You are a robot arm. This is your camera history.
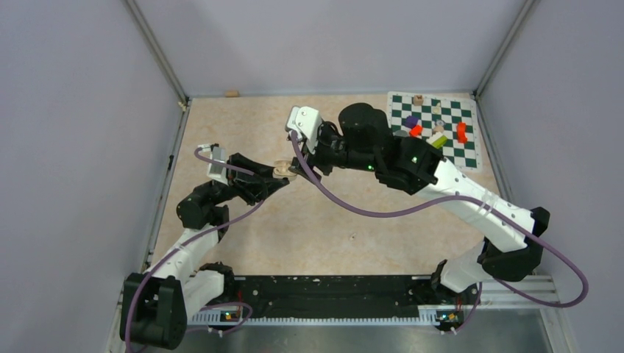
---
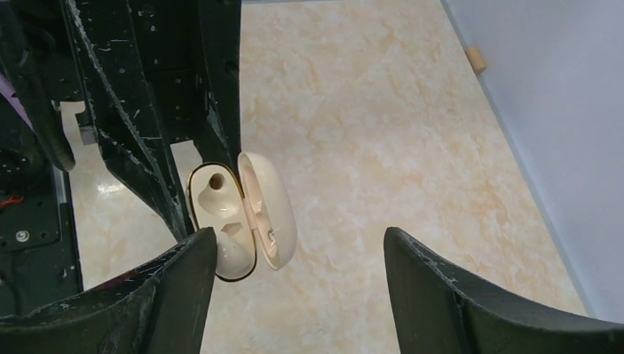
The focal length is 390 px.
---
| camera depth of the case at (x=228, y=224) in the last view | 168 mm |
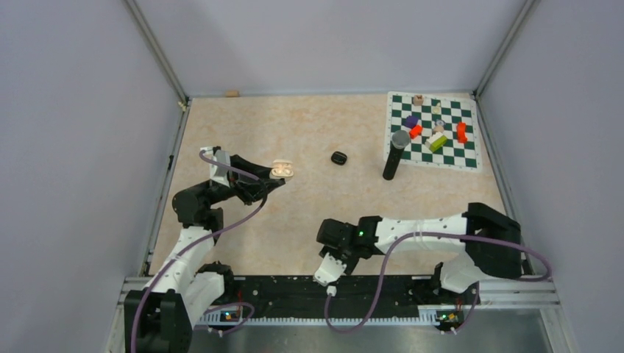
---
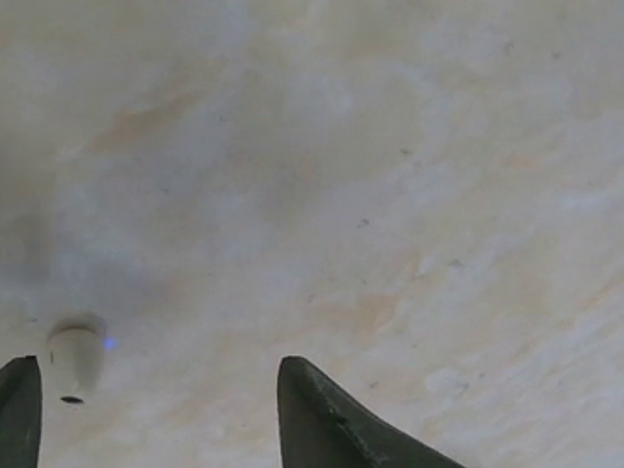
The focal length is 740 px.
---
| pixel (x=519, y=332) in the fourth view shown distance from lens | 283 mm |
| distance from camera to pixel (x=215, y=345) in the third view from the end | 464 mm |
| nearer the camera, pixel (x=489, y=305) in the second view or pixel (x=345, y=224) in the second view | pixel (x=489, y=305) in the second view |
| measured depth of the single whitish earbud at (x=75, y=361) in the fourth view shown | 173 mm |
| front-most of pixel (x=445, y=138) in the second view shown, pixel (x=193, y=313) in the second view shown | pixel (x=193, y=313) in the second view shown |
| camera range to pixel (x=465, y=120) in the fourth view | 183 mm |
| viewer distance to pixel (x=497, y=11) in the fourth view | 162 mm |
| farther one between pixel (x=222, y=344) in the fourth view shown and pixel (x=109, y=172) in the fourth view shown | pixel (x=222, y=344) in the fourth view shown |
